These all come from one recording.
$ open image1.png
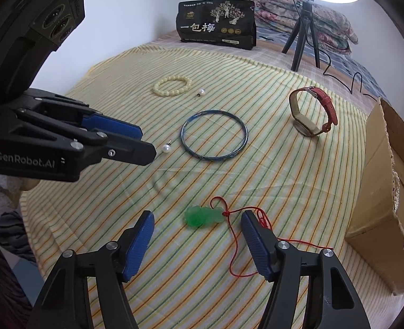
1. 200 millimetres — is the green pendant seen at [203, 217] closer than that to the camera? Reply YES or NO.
YES
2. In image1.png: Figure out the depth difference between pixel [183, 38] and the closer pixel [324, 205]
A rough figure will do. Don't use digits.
Two hundred eighty-eight millimetres
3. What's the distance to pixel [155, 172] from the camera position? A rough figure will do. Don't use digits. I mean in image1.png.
One hundred forty-eight millimetres
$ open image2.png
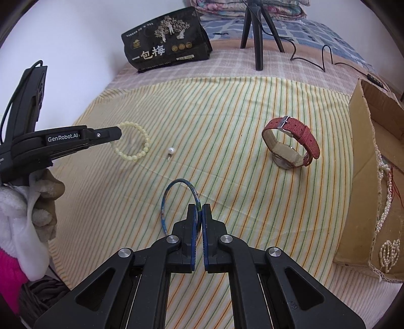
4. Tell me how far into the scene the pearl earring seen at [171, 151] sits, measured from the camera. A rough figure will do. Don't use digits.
Two hundred one millimetres
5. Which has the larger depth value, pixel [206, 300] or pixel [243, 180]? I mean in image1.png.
Pixel [243, 180]
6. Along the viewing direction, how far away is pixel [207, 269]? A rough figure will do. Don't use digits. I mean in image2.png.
Sixty-six millimetres
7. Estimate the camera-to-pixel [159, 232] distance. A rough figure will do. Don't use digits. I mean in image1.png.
One hundred sixteen millimetres
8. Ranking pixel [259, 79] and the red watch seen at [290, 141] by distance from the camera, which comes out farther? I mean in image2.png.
Pixel [259, 79]
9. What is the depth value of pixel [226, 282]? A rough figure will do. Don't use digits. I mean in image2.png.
One hundred twenty millimetres
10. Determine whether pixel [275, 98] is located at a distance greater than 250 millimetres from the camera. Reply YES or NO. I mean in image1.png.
NO
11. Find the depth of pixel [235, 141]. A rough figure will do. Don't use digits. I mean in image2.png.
One hundred eighty-six millimetres
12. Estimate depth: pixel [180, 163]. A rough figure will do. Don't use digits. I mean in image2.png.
One hundred ninety-four millimetres
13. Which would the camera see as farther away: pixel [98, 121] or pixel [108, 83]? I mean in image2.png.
Pixel [108, 83]
